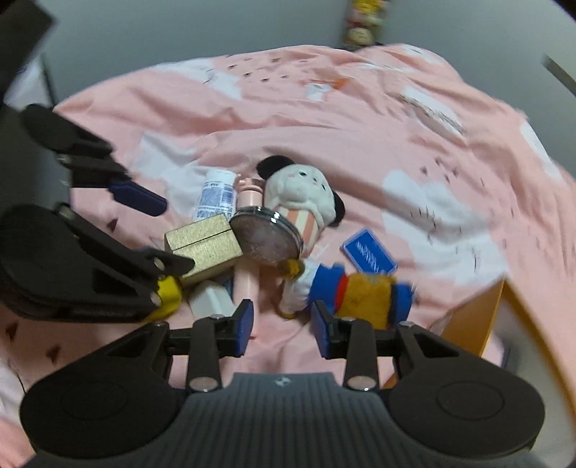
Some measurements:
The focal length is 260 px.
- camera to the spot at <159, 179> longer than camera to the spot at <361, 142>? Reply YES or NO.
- NO.
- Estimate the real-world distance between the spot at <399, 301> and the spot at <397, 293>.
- ~0.9 centimeters.
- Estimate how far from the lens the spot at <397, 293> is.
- ~23.5 centimeters.
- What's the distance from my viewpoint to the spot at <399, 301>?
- ~23.0 centimeters.
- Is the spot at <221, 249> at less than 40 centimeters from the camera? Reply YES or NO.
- YES.
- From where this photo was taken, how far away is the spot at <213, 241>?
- ~23.6 centimeters.
